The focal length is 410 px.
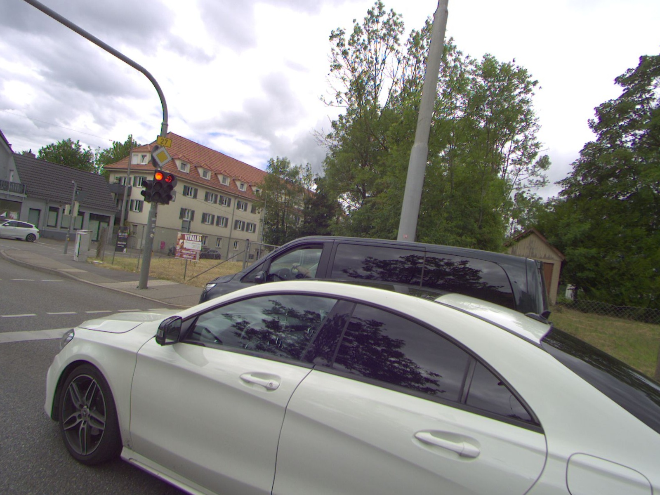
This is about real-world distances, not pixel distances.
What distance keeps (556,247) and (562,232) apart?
0.93 meters

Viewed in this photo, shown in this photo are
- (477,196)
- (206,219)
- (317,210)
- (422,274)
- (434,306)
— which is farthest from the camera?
(206,219)

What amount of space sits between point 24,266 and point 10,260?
4.81 feet

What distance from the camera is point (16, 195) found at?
3435 cm

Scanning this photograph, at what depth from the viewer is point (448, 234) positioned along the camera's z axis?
10.9 meters

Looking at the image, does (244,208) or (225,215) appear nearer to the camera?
(225,215)

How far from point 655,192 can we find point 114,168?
52.7 m

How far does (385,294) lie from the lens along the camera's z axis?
2.05 metres

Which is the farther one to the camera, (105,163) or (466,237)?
(105,163)

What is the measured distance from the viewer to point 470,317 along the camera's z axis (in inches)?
74.5

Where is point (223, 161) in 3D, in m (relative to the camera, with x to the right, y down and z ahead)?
(-16.34, -12.74, 61.99)

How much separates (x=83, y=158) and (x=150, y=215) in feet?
36.1

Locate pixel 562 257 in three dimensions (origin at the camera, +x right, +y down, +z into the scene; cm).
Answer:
(1187, 49, 2155)

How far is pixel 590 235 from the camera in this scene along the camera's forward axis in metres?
21.2

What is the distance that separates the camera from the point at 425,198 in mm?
11728

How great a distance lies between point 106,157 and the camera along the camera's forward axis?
6077cm

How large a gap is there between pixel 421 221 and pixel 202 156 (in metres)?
52.3

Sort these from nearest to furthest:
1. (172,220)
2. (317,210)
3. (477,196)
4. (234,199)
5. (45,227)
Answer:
(477,196)
(45,227)
(317,210)
(172,220)
(234,199)

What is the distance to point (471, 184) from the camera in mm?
13933

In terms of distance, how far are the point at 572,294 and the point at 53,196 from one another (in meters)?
42.6

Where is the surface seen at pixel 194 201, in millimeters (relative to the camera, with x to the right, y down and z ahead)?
(-17864, -5787, 52737)

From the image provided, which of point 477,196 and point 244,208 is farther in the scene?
point 244,208

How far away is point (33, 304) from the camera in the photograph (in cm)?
734
